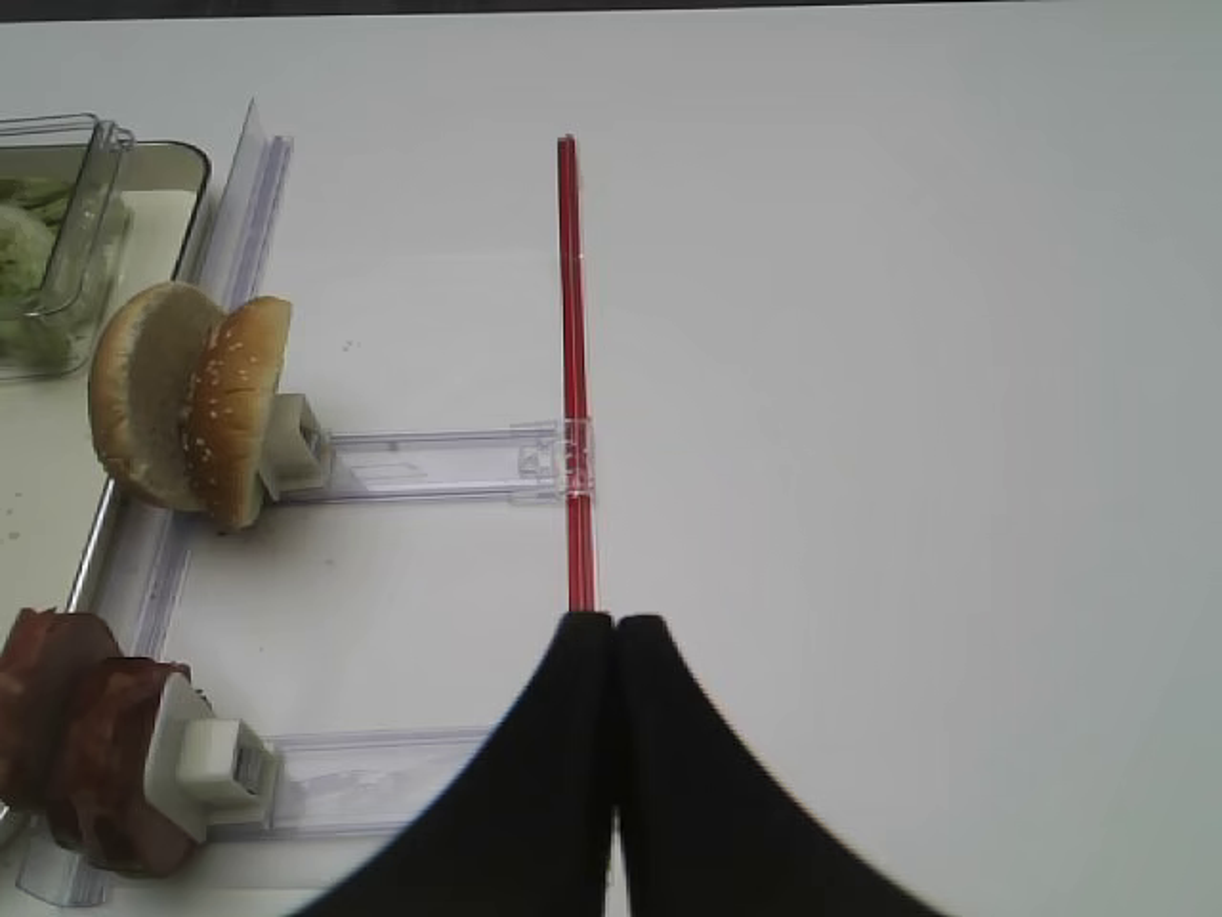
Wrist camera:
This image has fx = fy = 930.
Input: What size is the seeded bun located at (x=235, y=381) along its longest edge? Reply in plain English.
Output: Looks like 8.0 cm.
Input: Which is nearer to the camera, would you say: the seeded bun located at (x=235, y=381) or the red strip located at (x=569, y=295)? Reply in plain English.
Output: The seeded bun.
